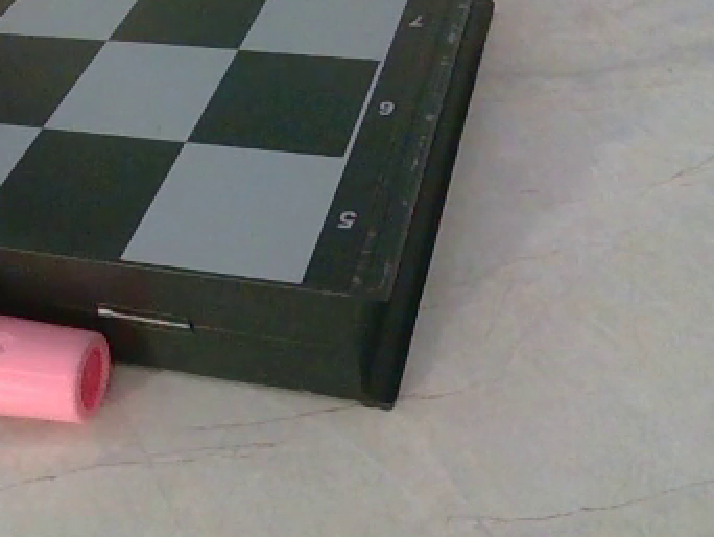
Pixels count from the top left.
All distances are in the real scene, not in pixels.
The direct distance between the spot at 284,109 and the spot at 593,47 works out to 13.2 centimeters.
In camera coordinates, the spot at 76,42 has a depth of 23.6 centimeters.
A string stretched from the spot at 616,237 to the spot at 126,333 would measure 13.1 centimeters.
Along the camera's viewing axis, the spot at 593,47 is 28.7 centimeters out.
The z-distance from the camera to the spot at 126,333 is 19.2 centimeters.
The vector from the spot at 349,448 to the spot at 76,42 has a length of 14.0 centimeters.
